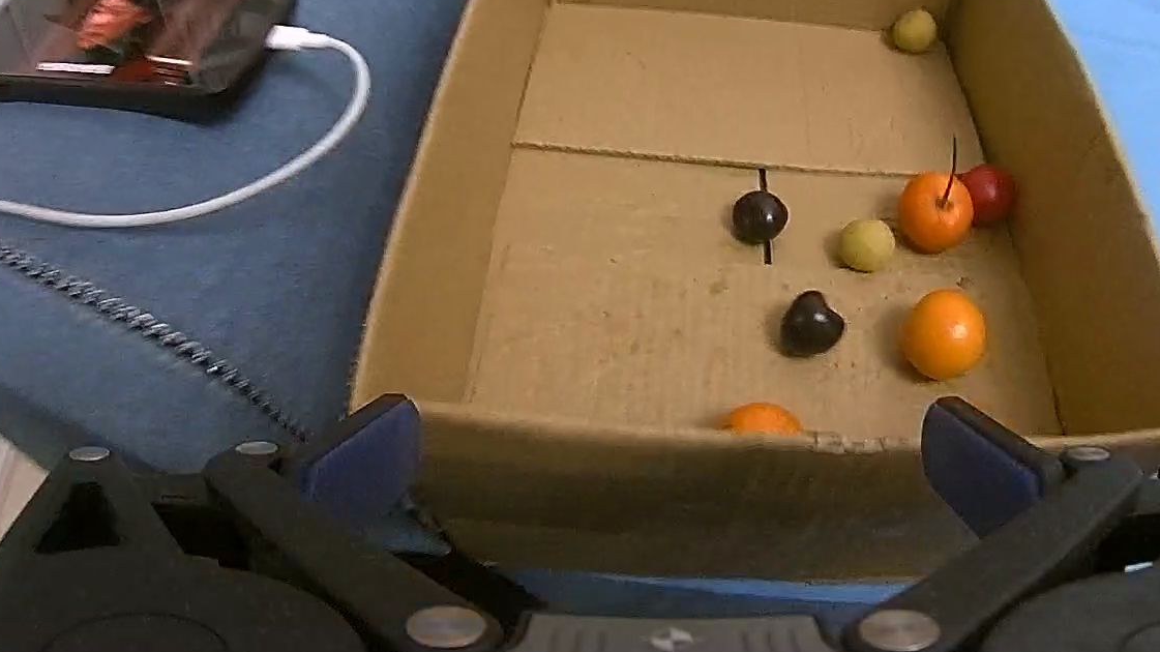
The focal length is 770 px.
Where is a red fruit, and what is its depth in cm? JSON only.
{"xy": [993, 190], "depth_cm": 37.4}
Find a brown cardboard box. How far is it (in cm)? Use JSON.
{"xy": [665, 36], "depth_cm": 46.7}
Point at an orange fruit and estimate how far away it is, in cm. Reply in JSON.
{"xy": [942, 339], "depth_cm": 30.6}
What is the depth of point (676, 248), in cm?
37.0
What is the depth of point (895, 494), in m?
0.22
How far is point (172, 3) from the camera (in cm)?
25.2
